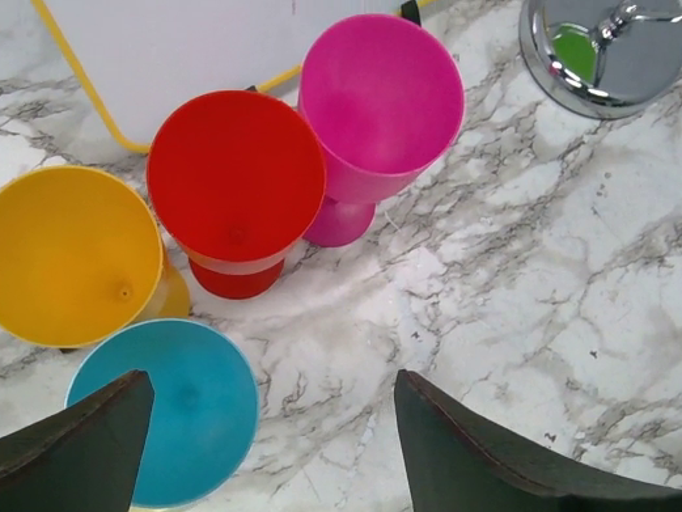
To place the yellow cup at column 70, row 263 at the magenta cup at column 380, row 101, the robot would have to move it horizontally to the right in the image.
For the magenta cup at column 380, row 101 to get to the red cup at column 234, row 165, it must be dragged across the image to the left.
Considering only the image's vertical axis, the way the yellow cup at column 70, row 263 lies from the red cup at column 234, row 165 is down.
